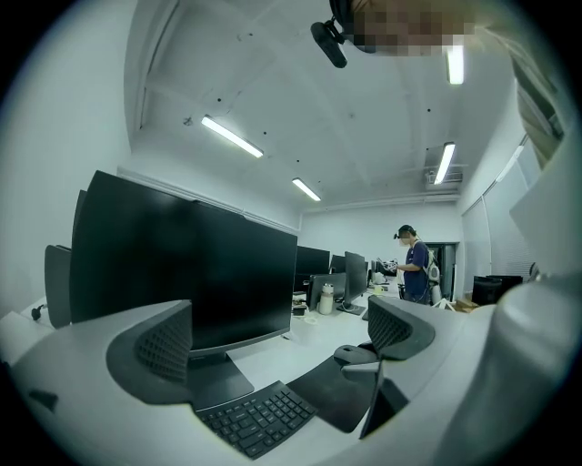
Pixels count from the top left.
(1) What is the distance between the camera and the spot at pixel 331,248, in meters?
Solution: Approximately 4.3 meters
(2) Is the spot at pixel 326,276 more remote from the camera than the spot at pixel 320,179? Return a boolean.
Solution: False
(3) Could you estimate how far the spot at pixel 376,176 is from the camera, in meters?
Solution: Approximately 3.2 meters
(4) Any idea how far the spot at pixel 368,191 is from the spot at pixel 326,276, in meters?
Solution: Approximately 3.8 meters
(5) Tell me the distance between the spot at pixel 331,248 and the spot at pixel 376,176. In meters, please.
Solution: Approximately 2.5 meters
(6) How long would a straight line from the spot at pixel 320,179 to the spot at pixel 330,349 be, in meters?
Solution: Approximately 4.0 meters
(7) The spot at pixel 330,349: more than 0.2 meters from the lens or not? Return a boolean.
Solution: True
